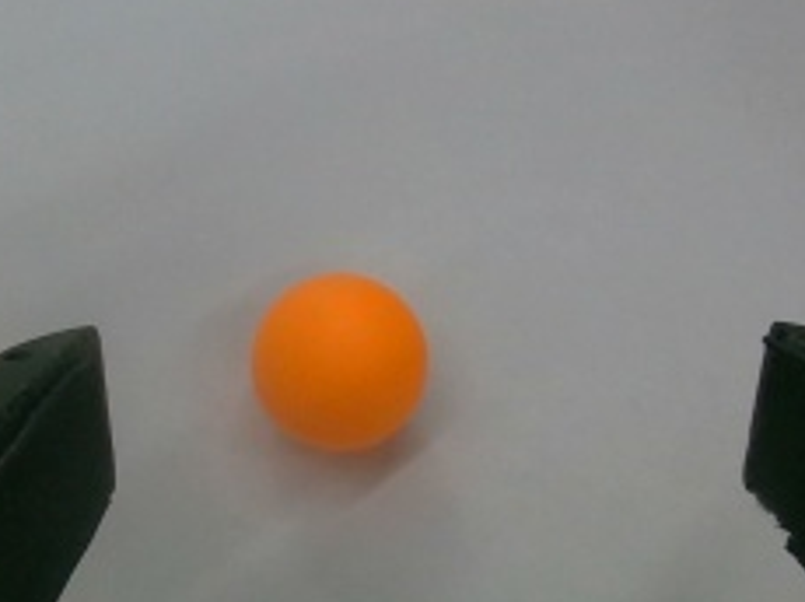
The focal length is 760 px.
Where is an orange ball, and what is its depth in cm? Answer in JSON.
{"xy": [341, 341], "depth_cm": 15.9}
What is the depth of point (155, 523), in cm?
17.0
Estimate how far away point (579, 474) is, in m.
0.191
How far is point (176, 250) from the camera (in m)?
0.209
